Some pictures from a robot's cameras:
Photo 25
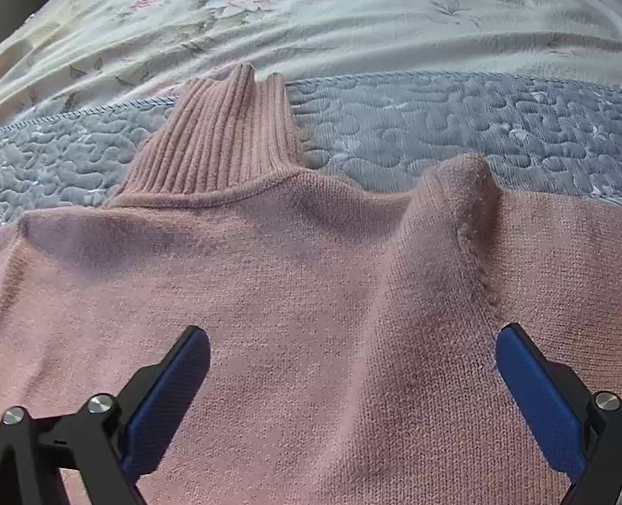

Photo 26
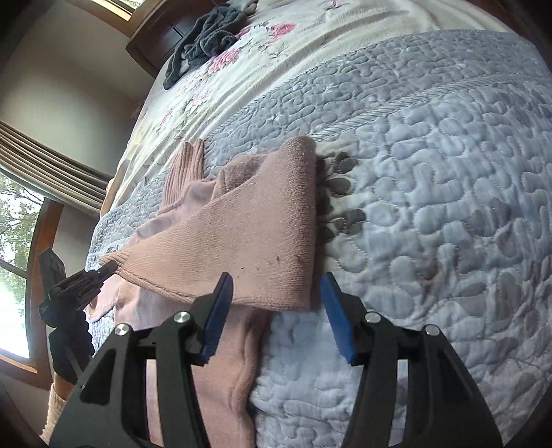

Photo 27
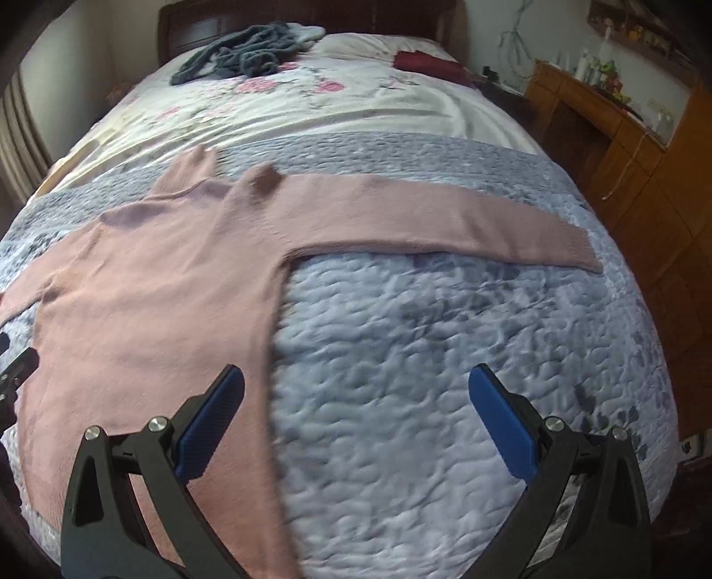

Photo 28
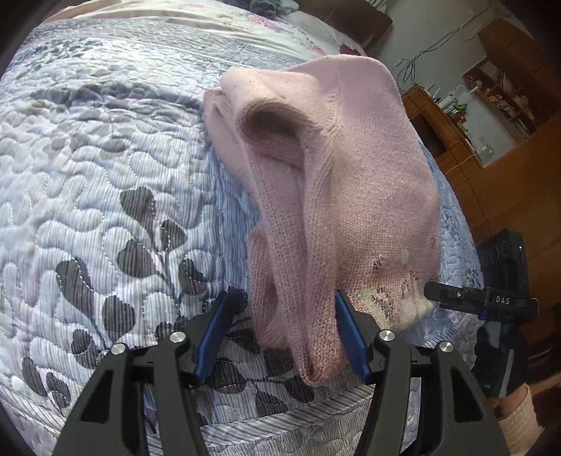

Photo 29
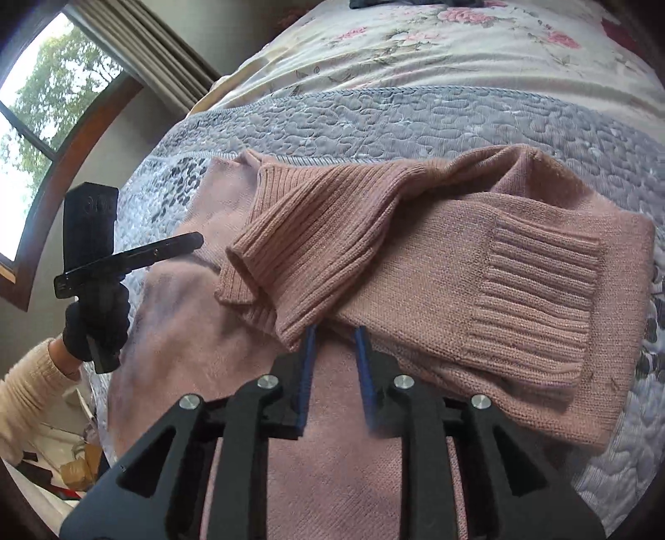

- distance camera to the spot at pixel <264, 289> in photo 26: 15.6 cm
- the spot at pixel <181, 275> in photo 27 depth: 27.6 cm
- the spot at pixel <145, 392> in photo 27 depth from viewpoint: 19.2 cm
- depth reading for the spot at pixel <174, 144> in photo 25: 25.4 cm
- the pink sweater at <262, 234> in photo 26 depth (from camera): 18.1 cm
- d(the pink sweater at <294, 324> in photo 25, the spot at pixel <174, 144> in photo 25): 16.9 cm
